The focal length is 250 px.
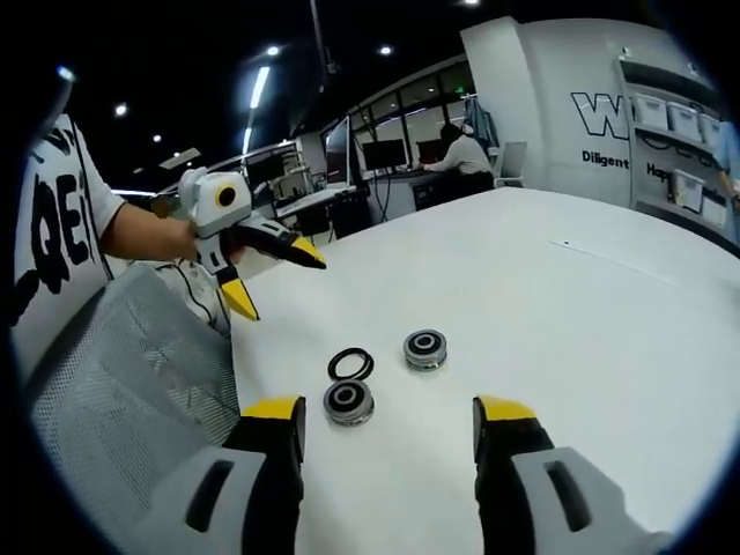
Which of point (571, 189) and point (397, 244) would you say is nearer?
point (397, 244)

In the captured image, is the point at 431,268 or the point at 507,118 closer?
the point at 431,268

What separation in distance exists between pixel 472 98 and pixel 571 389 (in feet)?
8.02

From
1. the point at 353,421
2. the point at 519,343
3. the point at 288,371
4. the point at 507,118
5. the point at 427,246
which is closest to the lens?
the point at 353,421

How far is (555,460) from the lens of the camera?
1.60 inches

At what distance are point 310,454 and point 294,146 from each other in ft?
15.95

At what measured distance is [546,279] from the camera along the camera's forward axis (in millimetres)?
299

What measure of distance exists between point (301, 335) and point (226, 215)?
176 mm

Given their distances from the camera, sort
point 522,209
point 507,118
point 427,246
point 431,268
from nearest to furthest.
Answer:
point 431,268 < point 427,246 < point 522,209 < point 507,118

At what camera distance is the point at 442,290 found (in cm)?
33.0

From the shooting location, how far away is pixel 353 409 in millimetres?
175

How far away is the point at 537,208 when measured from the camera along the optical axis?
2.008 feet

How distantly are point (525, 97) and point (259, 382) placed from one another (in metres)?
2.78

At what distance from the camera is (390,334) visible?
273mm

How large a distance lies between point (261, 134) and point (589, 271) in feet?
15.87

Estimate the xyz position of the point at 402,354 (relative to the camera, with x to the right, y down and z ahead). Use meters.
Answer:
(0.022, 0.070, 0.242)

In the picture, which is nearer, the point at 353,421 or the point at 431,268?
the point at 353,421

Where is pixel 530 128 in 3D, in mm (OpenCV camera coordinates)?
(1427, -1501, 1678)

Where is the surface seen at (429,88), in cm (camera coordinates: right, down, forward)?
(67.2, -273.4, 255.5)

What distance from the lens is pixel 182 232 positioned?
0.762ft

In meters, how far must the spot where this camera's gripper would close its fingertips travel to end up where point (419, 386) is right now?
0.09

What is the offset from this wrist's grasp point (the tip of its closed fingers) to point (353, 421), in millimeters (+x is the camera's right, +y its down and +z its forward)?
(-26, 47, 50)

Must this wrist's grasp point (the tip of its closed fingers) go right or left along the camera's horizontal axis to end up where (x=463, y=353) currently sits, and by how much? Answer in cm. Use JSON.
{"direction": "right", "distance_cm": 7.6}

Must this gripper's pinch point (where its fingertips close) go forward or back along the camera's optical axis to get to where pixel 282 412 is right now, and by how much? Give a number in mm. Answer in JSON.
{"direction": "back", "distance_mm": 41}

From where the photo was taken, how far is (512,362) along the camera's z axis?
7.76 inches

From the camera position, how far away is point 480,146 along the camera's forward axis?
64.34 inches

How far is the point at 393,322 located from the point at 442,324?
0.06 m
